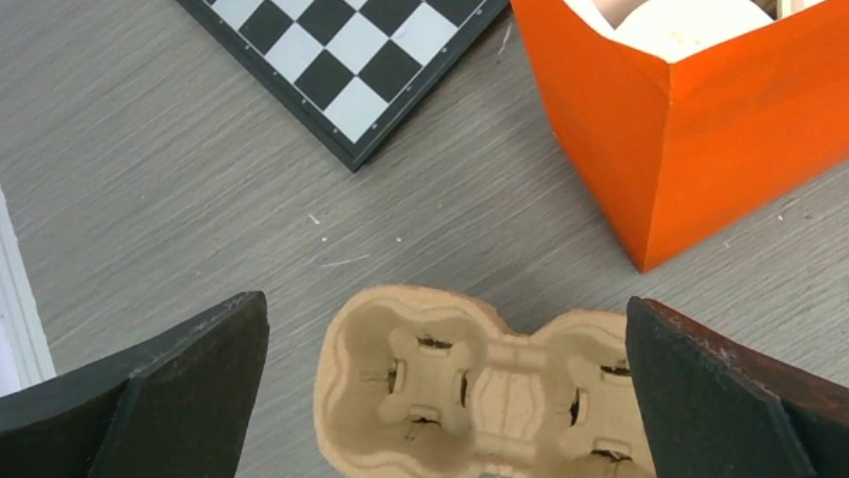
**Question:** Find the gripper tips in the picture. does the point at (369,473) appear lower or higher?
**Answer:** lower

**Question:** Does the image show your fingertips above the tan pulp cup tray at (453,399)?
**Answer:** yep

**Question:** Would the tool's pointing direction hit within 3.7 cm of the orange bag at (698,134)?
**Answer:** nope

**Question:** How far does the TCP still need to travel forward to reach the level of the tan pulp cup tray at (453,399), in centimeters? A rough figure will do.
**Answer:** 7 cm

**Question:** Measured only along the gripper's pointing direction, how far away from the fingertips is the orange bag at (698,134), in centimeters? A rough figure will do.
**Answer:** 4 cm

